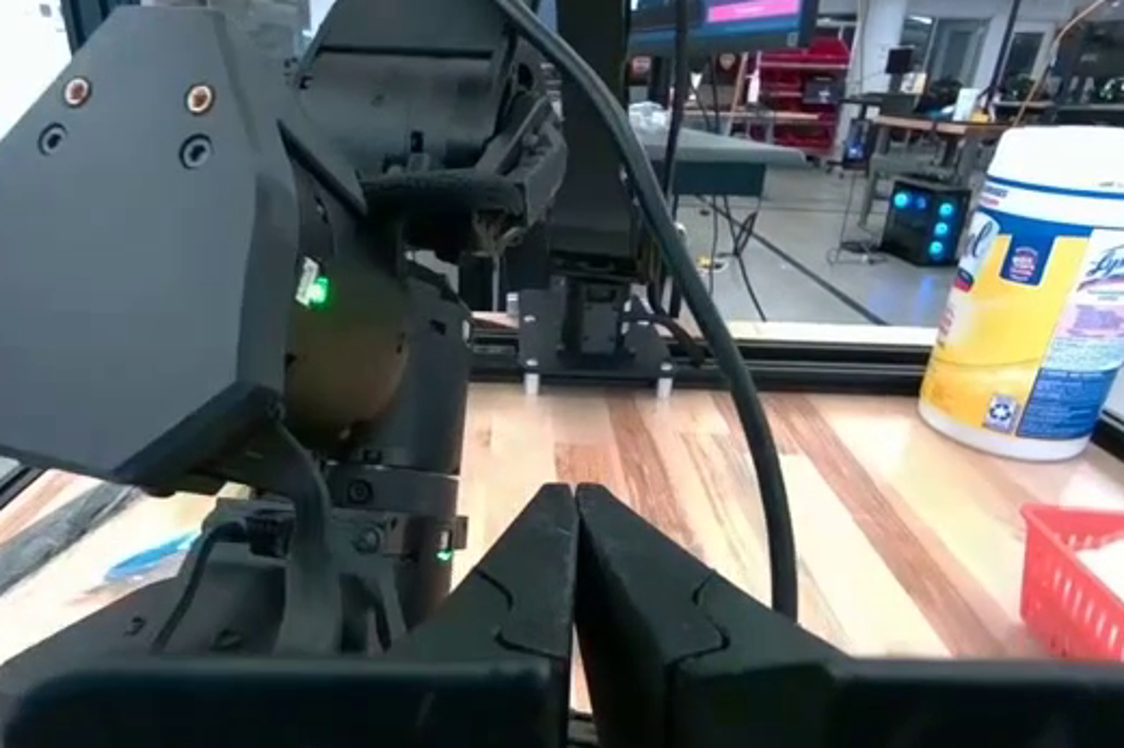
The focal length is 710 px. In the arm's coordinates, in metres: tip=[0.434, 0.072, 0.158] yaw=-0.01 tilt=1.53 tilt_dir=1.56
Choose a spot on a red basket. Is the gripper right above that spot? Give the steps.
Red basket: pixel (1084, 623)
Going straight down, the gripper lands: below the image
Gap right in the image ≈ 0.236 m
Gap up in the image ≈ 0.139 m
Image right, in the arm's axes = (cos(yaw), sin(yaw)) = (cos(-0.01), sin(-0.01)) = (1.000, -0.010)
Image up, in the arm's axes = (-sin(yaw), cos(yaw)) = (0.010, 1.000)
Move = gap right · image right + gap up · image up = 0.236 · (1.000, -0.010) + 0.139 · (0.010, 1.000) = (0.237, 0.137) m
Target = tip + move = (0.434, 0.072) + (0.237, 0.137) = (0.671, 0.209) m
Length of the move = √(0.237² + 0.137²) = 0.274 m
Lined up (within 0.02 m)? 0.274 ≥ 0.02, so no
